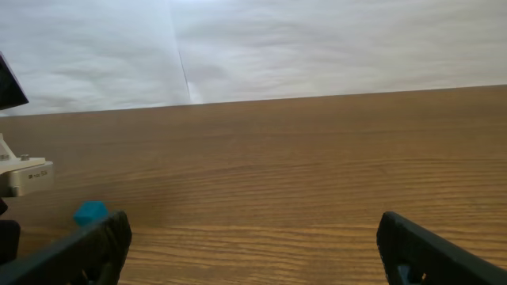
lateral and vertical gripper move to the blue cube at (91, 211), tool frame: left by 21.0cm; down by 15.9cm
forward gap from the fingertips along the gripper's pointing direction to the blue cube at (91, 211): 17.4cm
